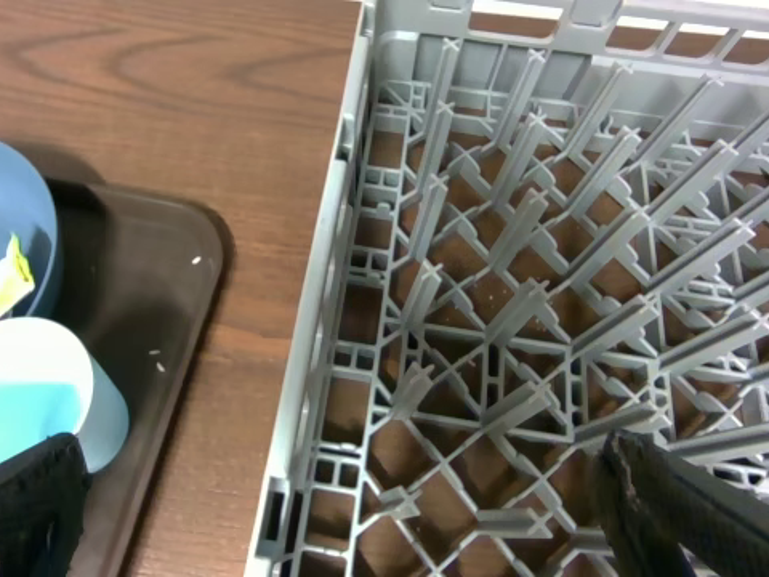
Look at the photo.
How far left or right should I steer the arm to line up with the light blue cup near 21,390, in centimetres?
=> left 16.3 cm
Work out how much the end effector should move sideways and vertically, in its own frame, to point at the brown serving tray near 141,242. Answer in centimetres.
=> left 13.5 cm; down 5.3 cm
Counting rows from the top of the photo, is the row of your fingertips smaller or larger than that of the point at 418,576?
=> smaller
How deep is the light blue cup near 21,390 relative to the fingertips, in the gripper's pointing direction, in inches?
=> 5.9 in
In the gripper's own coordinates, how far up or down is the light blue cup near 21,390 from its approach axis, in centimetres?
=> down 9.0 cm
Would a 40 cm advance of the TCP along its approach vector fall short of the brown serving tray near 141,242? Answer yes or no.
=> no
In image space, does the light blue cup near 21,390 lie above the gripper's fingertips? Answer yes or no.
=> yes
